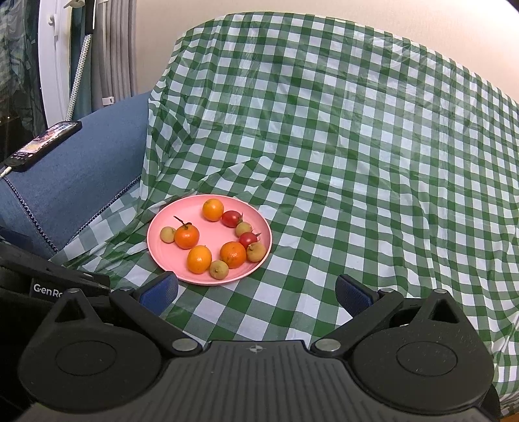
Is the orange fruit located at x=233, y=254 wider than 0.07 m in width? Return a boolean. Answer: False
Which direction, right or left, gets the checked cloth located at x=377, y=155 over to the pink plate located at x=168, y=255? Answer: Left.
Which direction on screen, down or up, brings the orange fruit located at x=233, y=254 to the black phone located at x=56, y=134? Answer: Up.
When the checked cloth located at x=377, y=155 is moved over to the orange fruit located at x=233, y=254, does it end up farther from the camera or closer to it? Answer: Closer.
Would moving the black phone located at x=56, y=134 left or right bring it to the horizontal centre of the image? Answer: Right.
Ignoring horizontal offset, is the checked cloth located at x=377, y=155 down or up from the orange fruit located at x=233, y=254 in the frame? Answer: Up.
what's the camera-frame offset from the orange fruit located at x=233, y=254 to the pink plate located at x=168, y=255 (left/right, up/down, forward/back)? Answer: Left 0.103 m, down 0.006 m, forward 0.012 m.
